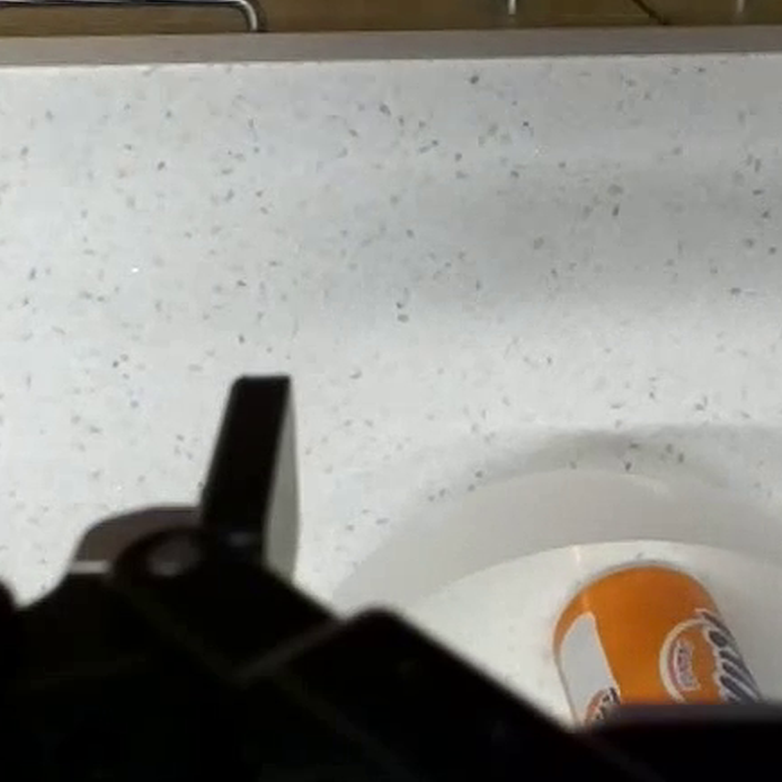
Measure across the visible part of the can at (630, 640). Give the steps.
Real span ≈ 5.5 cm
Endpoints: (554, 652), (728, 627)
Apparent span = √((728 − 554)² + (652 − 627)²) = 176 px
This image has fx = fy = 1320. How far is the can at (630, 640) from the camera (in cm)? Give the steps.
Depth = focal length × real span ÷ apparent span = 1320 × 5.5 ÷ 176 = 41.2 cm
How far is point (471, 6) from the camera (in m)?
0.586
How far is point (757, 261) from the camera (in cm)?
39.1
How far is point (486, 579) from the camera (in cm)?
42.1
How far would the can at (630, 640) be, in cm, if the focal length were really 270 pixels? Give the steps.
Depth = focal length × real span ÷ apparent span = 270 × 5.5 ÷ 176 = 8.4 cm
